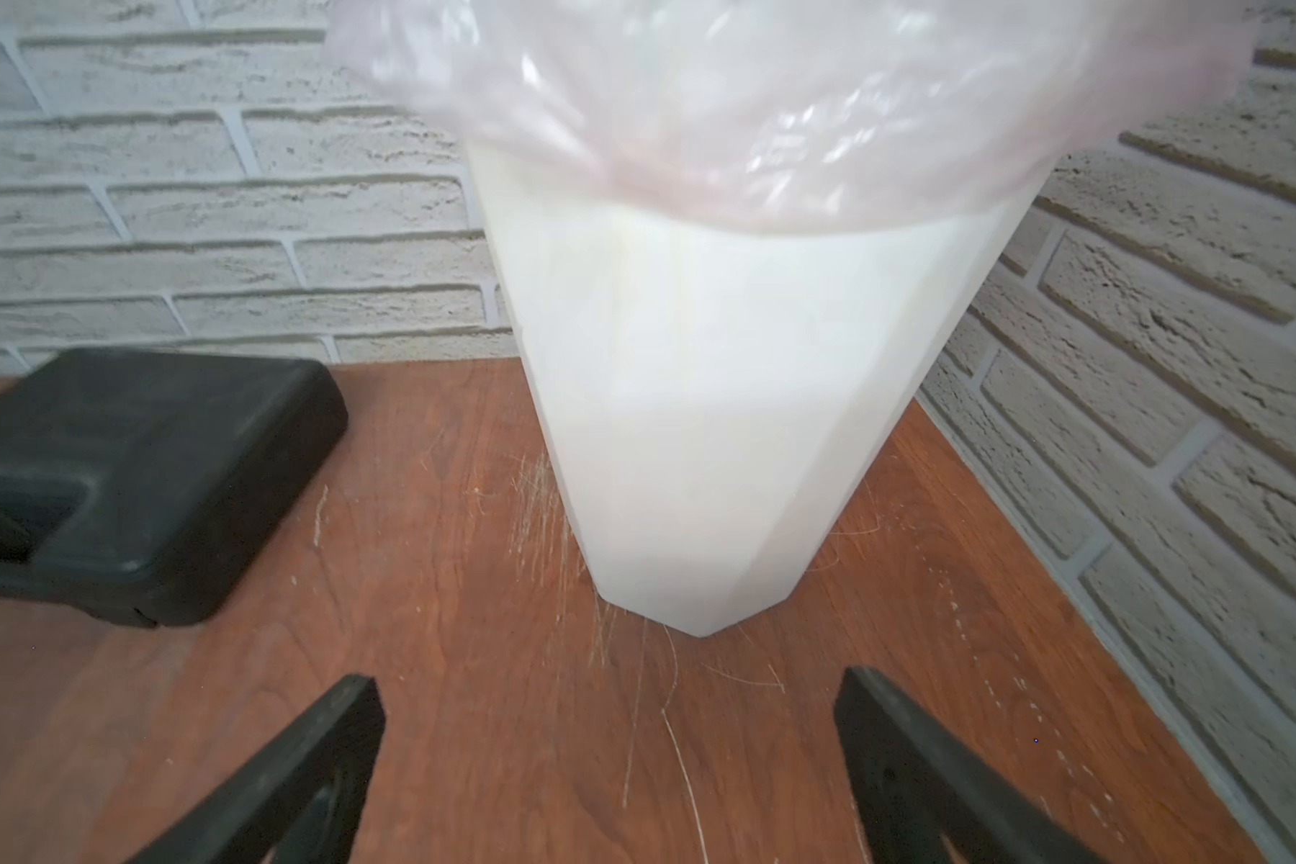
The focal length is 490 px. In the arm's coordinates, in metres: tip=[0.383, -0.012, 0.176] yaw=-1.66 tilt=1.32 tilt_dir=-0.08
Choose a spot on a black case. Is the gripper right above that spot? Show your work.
Black case: at (128, 472)
Spot straight below the gripper: below the picture
Error right in the picture: about -0.311 m
Error up in the picture: about 0.170 m
Picture right, in the arm's axes = (cos(yaw), sin(yaw)) = (cos(-1.66), sin(-1.66)) = (-0.089, -0.996)
Picture up, in the arm's axes = (-sin(yaw), cos(yaw)) = (0.996, -0.089)
Move = error right * picture right + error up * picture up = -0.311 * (-0.089, -0.996) + 0.170 * (0.996, -0.089) = (0.197, 0.295) m
Goal = tip + move = (0.383, -0.012) + (0.197, 0.295) = (0.580, 0.283) m
Distance to move = sqrt(0.197^2 + 0.295^2) = 0.355 m
Lined up (within 0.02 m)? 0.355 >= 0.02, so no
